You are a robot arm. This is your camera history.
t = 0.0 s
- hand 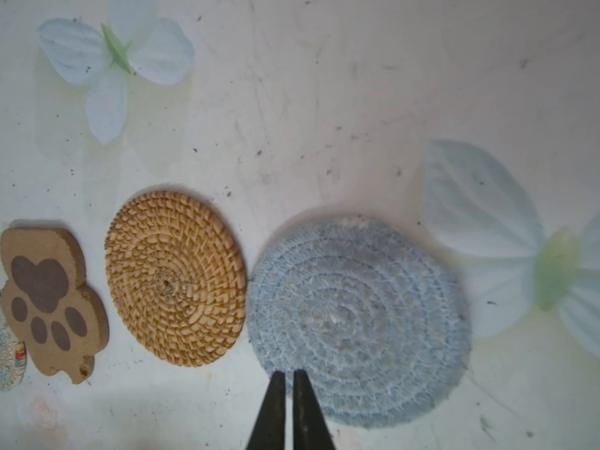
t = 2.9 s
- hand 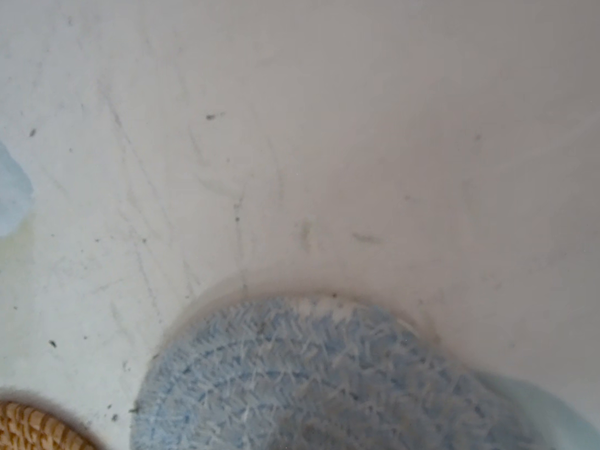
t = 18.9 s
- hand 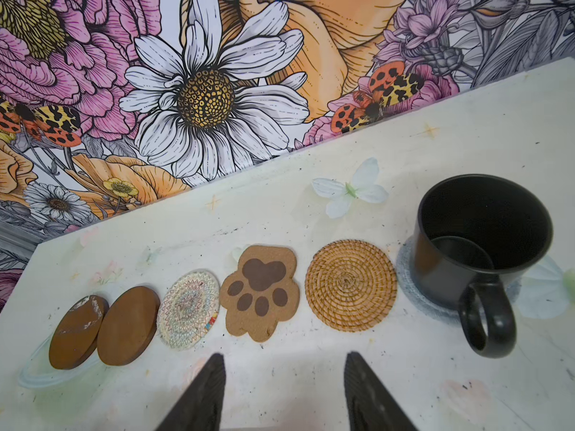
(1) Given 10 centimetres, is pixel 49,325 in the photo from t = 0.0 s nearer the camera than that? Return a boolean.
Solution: False
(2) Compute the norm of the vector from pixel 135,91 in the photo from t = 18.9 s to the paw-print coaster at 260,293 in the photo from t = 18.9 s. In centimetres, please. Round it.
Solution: Around 34 centimetres.
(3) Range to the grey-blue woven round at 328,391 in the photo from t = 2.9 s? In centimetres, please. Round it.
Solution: Around 8 centimetres.
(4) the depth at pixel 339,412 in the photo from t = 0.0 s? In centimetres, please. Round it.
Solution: It's roughly 14 centimetres from the lens.
